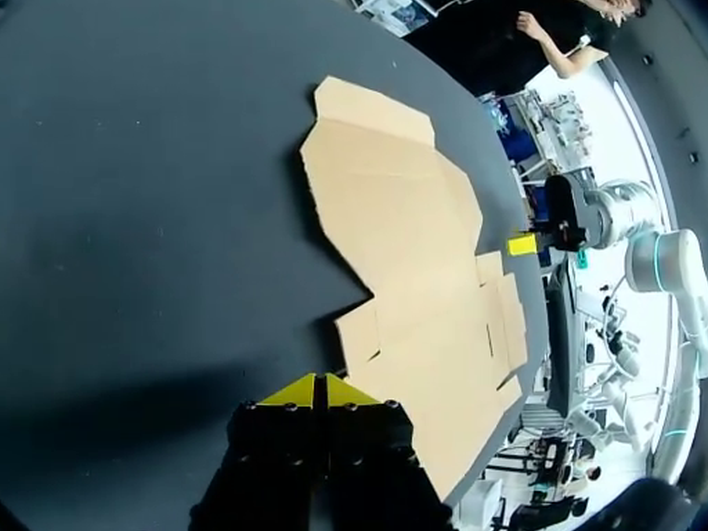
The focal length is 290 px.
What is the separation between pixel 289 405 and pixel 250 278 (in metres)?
0.078

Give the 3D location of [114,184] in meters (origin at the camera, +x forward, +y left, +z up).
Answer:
(0.098, 0.110, 0.039)

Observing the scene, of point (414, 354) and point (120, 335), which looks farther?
point (414, 354)

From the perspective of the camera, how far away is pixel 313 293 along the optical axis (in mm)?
164

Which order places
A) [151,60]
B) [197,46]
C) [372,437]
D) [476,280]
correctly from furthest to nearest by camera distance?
[476,280] → [197,46] → [151,60] → [372,437]

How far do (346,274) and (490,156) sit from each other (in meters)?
0.506

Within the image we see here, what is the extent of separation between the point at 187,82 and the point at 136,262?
11.7cm

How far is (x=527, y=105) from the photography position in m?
3.248

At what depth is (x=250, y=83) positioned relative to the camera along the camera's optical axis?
0.165m

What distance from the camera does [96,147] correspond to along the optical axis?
0.091 m

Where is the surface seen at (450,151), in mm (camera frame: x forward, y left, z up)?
(364, -134, 155)

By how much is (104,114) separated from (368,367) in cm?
21.7

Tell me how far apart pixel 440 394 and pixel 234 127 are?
257 millimetres

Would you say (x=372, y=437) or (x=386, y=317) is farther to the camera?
(x=386, y=317)

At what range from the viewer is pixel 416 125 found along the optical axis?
299mm

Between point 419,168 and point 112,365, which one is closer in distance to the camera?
point 112,365

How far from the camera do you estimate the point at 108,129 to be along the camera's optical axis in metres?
0.096

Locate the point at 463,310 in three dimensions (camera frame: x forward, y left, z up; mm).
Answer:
(285, -114, -46)

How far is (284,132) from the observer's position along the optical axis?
0.175 m

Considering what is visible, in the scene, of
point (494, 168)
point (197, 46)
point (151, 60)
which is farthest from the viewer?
point (494, 168)

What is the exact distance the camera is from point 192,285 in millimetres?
119

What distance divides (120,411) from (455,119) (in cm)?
54.5

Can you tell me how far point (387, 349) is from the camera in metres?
0.194
